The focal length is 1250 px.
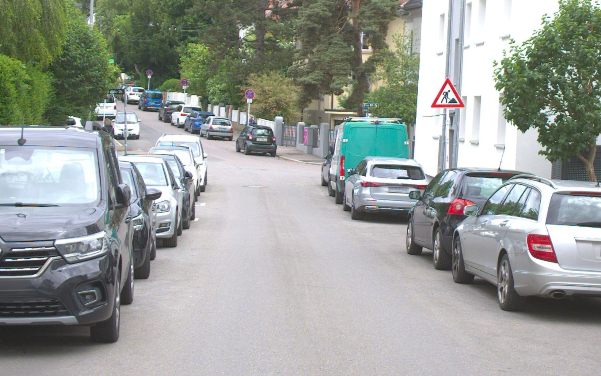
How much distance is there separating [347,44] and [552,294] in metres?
51.3

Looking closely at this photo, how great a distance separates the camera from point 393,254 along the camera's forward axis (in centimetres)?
2027

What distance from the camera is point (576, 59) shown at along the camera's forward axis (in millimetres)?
25955

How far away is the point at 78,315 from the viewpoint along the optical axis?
942 centimetres

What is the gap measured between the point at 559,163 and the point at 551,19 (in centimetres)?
333

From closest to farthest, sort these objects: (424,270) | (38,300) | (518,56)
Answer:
(38,300), (424,270), (518,56)

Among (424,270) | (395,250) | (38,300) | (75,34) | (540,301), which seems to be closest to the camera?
(38,300)

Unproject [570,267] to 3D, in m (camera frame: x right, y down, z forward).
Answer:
(2.69, 0.79, 12.47)

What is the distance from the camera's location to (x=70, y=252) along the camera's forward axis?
969cm

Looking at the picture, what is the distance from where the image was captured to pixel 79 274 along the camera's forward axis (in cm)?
955

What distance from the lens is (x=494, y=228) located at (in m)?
14.7

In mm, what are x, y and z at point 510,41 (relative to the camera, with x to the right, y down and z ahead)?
(5295, -3666, 31417)

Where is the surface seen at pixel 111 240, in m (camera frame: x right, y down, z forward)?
(-1.48, 0.40, 9.83)

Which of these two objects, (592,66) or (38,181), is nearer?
(38,181)

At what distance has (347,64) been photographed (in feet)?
206

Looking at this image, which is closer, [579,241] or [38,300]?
[38,300]

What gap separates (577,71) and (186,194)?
390 inches

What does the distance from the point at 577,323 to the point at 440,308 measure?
1.50 metres

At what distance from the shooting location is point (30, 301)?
9135mm

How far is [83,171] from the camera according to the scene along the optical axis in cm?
1183

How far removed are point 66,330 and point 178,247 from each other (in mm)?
10685

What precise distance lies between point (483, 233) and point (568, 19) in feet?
48.6

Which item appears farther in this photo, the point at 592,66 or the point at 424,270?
the point at 592,66
